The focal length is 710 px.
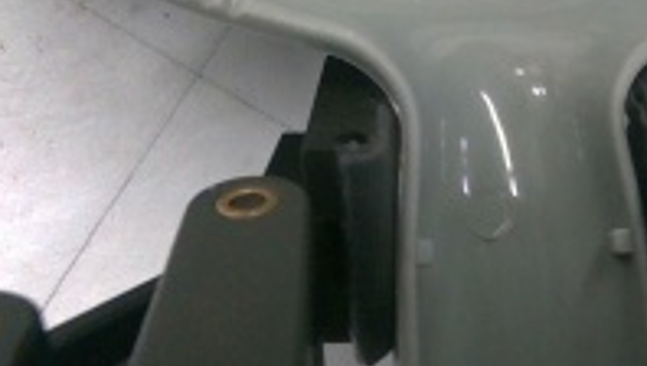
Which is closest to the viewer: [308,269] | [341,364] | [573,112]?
[308,269]

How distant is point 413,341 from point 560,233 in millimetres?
21

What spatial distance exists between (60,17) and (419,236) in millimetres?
70

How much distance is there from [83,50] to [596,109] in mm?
79

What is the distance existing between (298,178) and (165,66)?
44mm

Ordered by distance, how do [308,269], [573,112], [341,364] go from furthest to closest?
[341,364]
[573,112]
[308,269]

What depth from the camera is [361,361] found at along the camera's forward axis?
83 mm

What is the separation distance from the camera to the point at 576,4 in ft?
0.331

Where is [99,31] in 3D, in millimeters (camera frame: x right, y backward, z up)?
(-34, -118, 24)

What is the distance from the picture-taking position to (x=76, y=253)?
113mm

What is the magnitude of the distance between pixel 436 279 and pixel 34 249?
63 millimetres

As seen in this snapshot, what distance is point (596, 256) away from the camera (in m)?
0.079

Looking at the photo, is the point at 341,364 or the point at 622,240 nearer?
the point at 622,240

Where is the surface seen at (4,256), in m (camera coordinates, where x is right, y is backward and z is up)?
(-0.045, -0.112, -0.011)

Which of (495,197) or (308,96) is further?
(308,96)

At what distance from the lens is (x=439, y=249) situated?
8.3 cm

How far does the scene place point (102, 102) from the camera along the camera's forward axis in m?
0.116

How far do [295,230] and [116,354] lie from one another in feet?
0.067

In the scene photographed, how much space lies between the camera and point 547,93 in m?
0.088

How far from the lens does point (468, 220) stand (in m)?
0.083

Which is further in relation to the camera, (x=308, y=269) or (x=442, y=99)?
(x=442, y=99)

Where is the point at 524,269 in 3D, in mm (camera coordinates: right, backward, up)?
(23, -80, -10)

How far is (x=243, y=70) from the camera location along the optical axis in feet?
0.388
